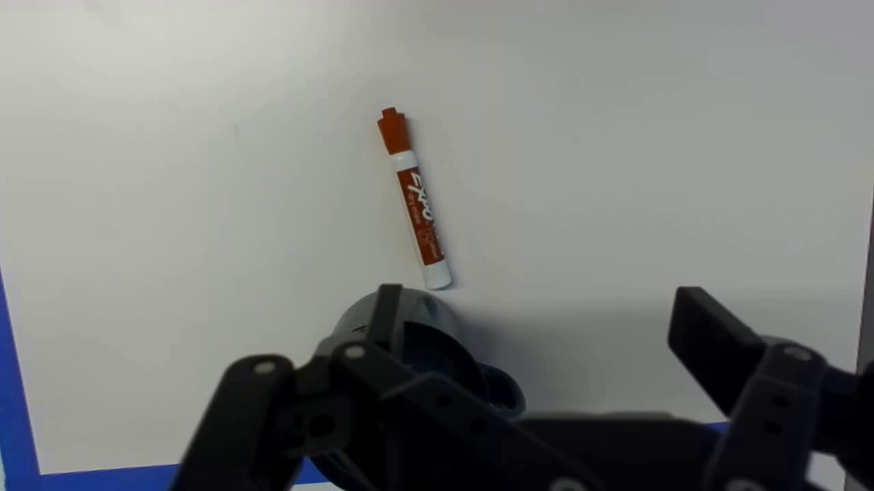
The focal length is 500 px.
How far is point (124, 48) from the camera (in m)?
0.315
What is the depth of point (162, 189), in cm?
33.3
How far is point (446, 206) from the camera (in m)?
0.345
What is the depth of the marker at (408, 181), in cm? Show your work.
True size ≈ 12.8 cm
Edges: (387, 107), (441, 289)
Apparent size = √((441 - 387)² + (289 - 107)²) = 190 px
Depth = focal length · true size / apparent size = 500 · 12.8 / 190 = 33.7 cm
